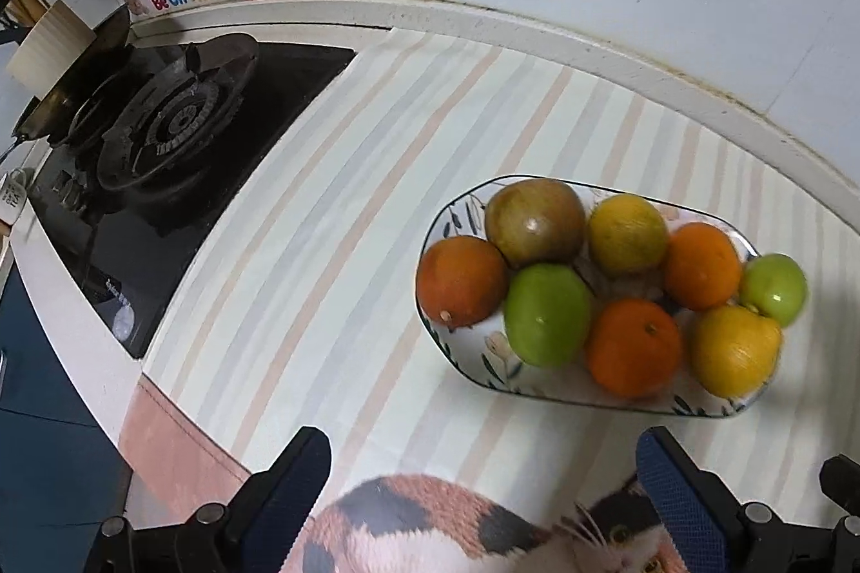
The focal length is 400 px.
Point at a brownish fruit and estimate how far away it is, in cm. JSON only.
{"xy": [536, 220], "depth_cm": 22.5}
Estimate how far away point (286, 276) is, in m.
0.289
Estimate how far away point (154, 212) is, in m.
0.310
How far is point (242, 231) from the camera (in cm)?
30.2
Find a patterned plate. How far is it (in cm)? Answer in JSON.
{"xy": [458, 214], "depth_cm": 27.5}
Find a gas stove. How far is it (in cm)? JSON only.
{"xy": [169, 136], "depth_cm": 32.4}
